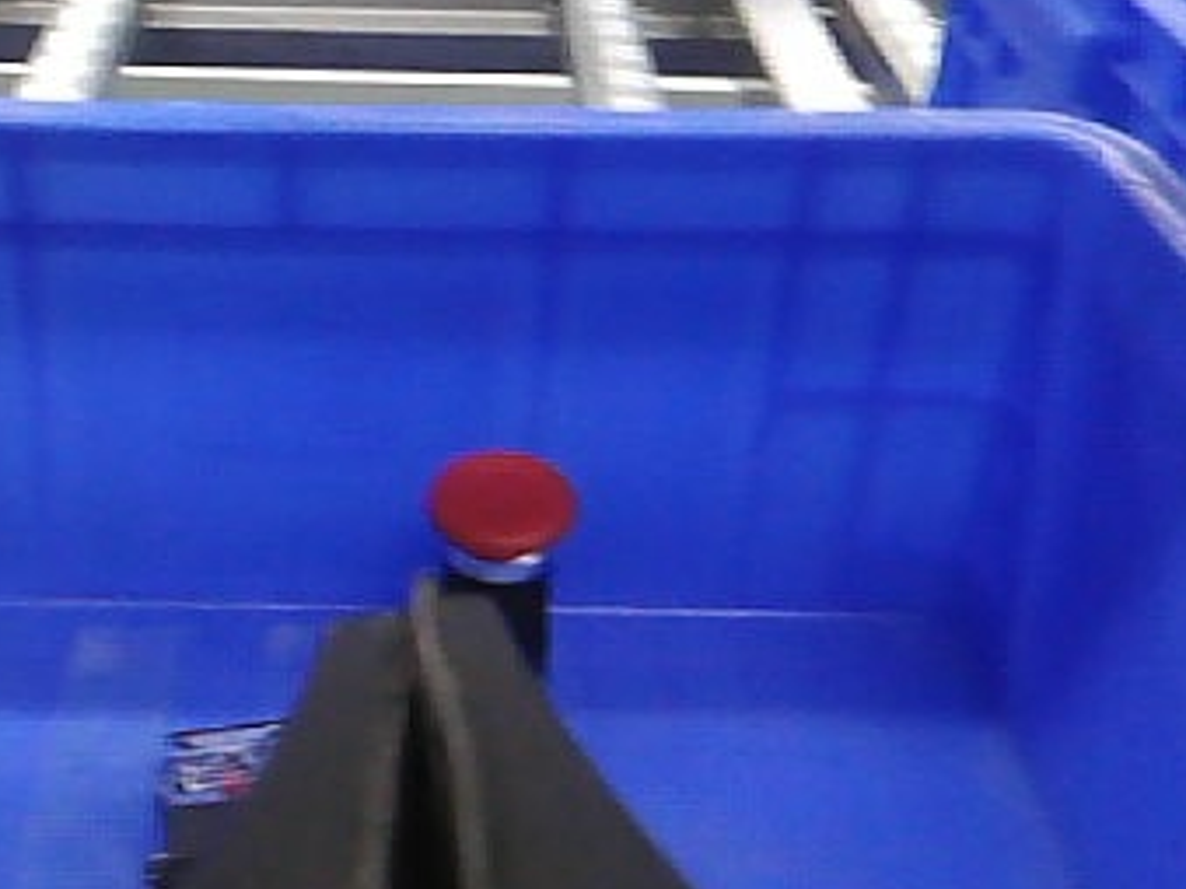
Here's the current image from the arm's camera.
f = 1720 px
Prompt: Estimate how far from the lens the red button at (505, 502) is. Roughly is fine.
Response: 44cm

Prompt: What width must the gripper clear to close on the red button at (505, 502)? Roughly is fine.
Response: 4cm

